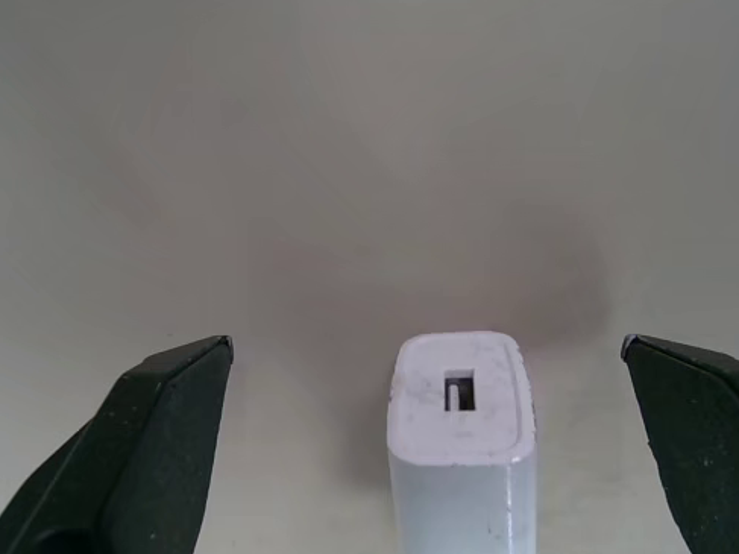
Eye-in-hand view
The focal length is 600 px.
the spot at column 560, row 296 or the spot at column 659, row 422 in front ... the spot at column 659, row 422
deeper object, the white charger located at column 462, row 475 vs the spot at column 436, row 275 ... the spot at column 436, row 275
measured distance the spot at column 179, row 418 to the white charger located at column 462, row 475 ... 43 millimetres
the spot at column 604, row 245 distance to camera ... 106 millimetres
the spot at column 560, row 296 to the spot at column 659, row 422 dist ... 29 millimetres
the spot at column 179, row 418 distance from lens ... 77 millimetres
